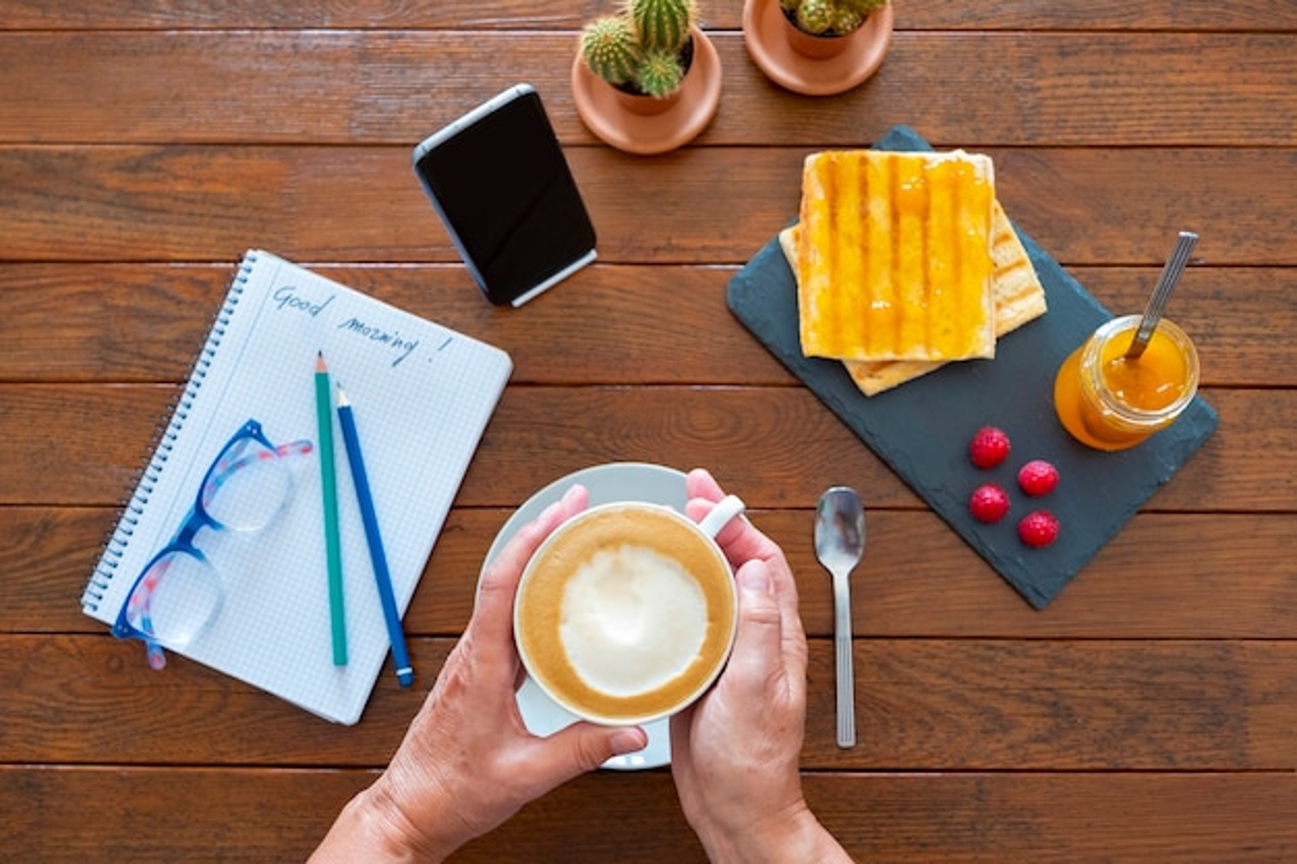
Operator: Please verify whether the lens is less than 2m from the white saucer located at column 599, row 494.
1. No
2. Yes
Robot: 2.
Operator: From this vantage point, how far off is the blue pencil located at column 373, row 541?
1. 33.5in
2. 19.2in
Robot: 1.
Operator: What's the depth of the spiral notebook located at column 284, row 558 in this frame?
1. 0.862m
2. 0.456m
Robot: 1.
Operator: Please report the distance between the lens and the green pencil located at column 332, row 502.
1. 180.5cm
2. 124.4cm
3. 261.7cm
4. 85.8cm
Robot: 4.
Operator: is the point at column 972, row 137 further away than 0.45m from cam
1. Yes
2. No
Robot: 1.
